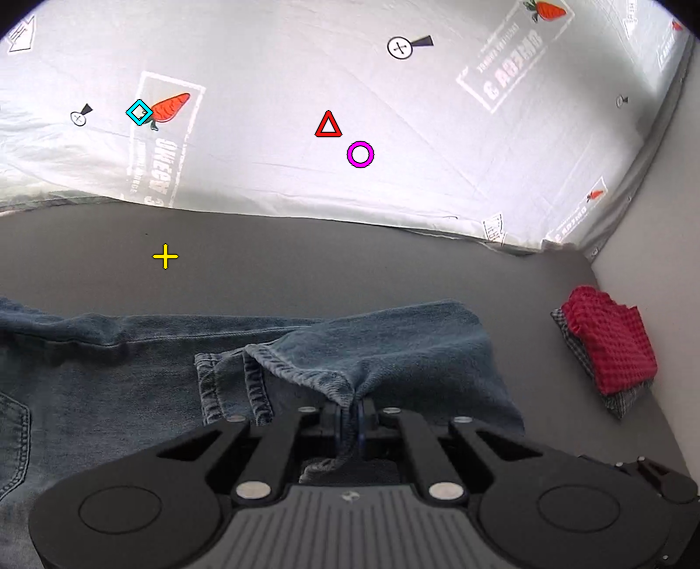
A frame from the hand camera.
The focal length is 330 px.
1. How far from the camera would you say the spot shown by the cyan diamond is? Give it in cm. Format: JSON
{"value_cm": 26.3}
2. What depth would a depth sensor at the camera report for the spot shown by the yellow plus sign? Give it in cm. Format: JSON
{"value_cm": 33.6}
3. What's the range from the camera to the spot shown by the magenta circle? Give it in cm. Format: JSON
{"value_cm": 38.1}
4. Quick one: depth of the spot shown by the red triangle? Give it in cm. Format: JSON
{"value_cm": 33.3}
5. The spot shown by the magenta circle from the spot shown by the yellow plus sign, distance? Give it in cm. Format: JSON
{"value_cm": 27.0}
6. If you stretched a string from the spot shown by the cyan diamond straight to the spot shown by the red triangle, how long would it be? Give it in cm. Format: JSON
{"value_cm": 22.8}
